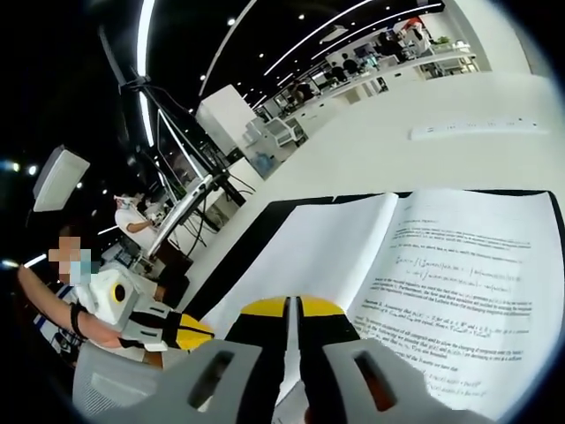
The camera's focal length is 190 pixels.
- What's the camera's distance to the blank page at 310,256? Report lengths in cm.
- 20.2 cm
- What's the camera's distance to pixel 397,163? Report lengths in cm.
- 22.9 cm
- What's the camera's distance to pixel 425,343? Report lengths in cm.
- 6.7 cm
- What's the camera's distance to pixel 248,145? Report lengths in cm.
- 396.0 cm
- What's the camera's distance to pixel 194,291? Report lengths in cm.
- 32.6 cm
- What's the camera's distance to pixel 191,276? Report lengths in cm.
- 40.2 cm
